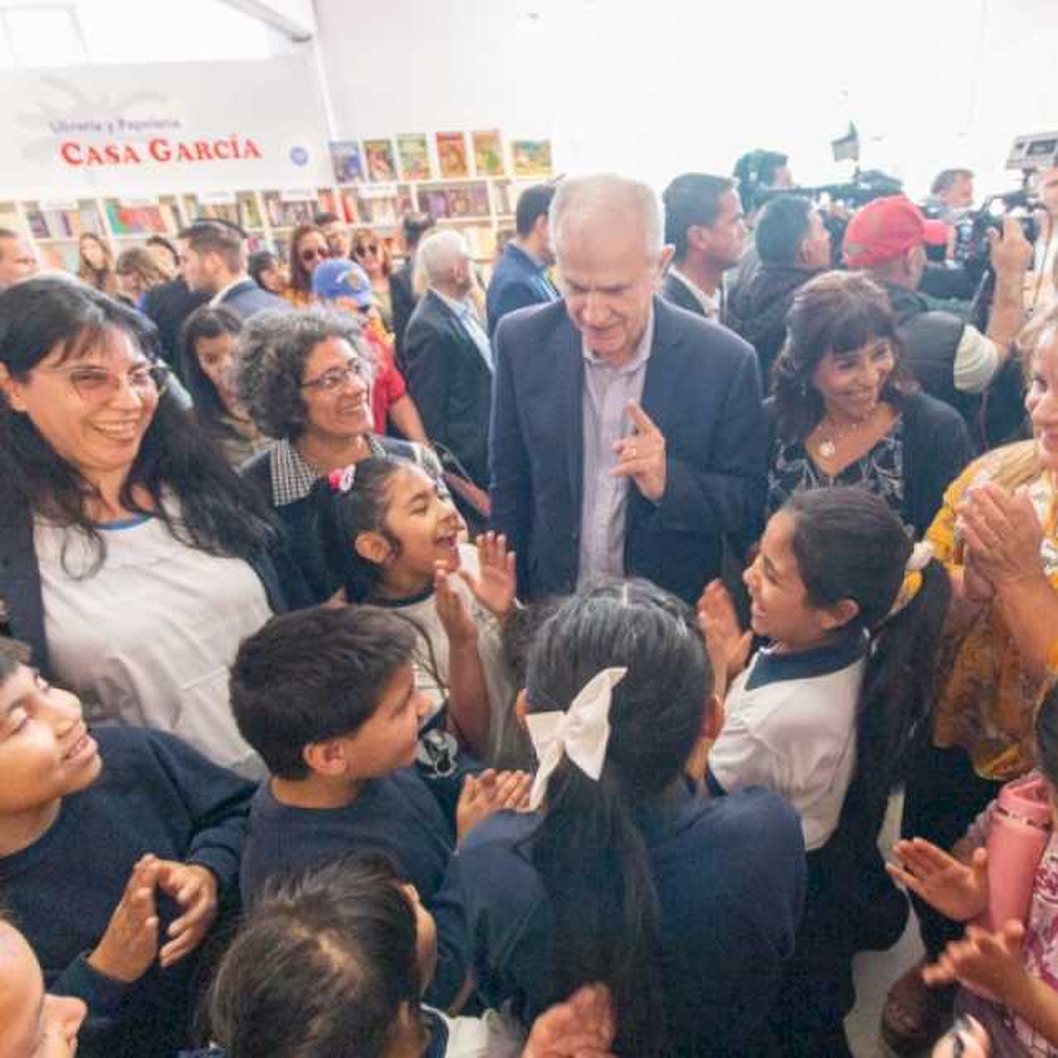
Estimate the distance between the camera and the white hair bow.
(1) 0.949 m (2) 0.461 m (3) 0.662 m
3
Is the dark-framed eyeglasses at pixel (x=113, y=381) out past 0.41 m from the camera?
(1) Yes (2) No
1
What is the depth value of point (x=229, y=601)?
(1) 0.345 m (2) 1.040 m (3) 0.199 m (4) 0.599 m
2
